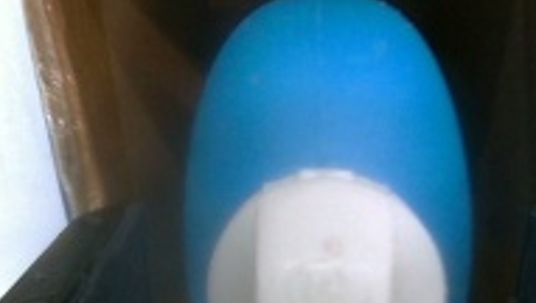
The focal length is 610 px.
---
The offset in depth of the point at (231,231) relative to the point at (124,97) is -5.5 centimetres.
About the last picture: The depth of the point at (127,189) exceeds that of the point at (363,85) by 2.2 centimetres.
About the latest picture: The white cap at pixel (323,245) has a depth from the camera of 7.6 centimetres.
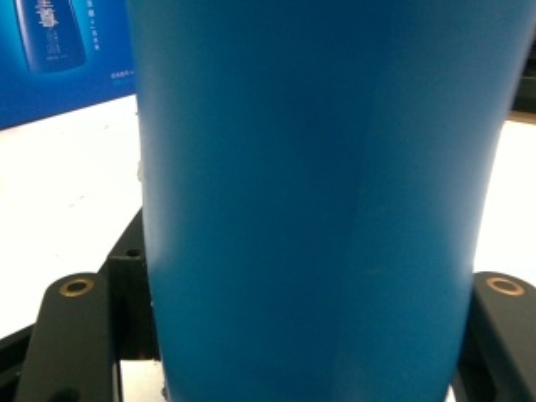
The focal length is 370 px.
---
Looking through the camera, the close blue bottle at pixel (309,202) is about 4.6 centimetres away.
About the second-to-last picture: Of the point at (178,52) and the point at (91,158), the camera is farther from the point at (178,52).
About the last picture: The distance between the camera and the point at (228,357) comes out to 5.6 centimetres.
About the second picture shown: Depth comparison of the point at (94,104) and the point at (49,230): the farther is the point at (94,104).
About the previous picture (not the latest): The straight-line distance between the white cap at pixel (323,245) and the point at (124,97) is 8.0 centimetres.
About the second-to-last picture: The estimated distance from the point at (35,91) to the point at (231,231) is 22.9 centimetres.
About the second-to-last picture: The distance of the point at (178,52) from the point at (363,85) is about 9.6 centimetres.
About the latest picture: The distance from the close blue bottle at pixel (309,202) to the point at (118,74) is 46.4 centimetres.
